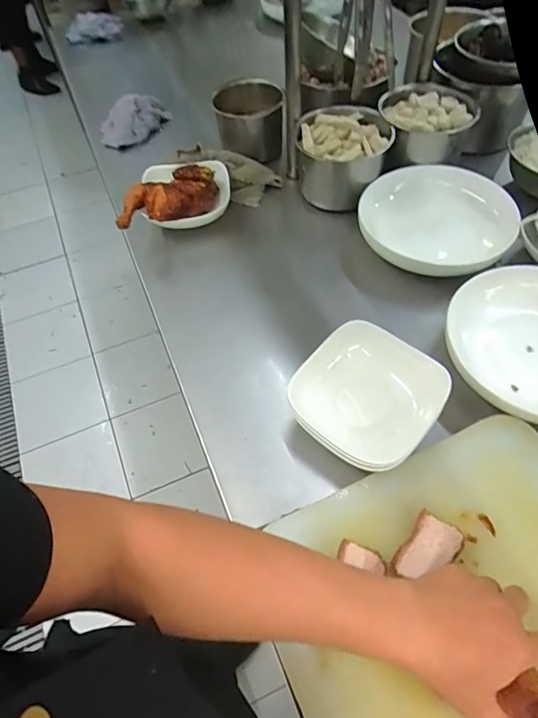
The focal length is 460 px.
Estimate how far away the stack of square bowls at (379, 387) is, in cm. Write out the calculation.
Endpoints: (311, 353), (424, 437)
Physical size: about 15.9 cm
Size in pixels = sqrt((424 - 311)^2 + (437 - 353)^2) = 141 px
Distance from the camera = focal length * physical size / size in pixels = 460 * 15.9 / 141 = 51.9 cm
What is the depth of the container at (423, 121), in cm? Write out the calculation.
Endpoints: (378, 111), (480, 111)
Physical size: about 17.5 cm
Size in pixels = 480 - 378 = 102 px
Distance from the camera = focal length * physical size / size in pixels = 460 * 17.5 / 102 = 78.9 cm
